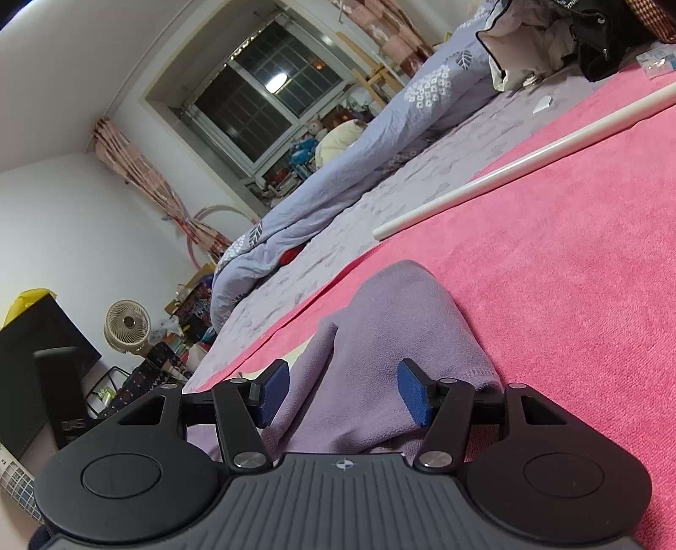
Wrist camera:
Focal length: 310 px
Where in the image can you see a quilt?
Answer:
(380, 127)
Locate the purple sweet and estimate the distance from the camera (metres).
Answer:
I can't spot any purple sweet.
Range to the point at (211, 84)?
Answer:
~2.55 meters
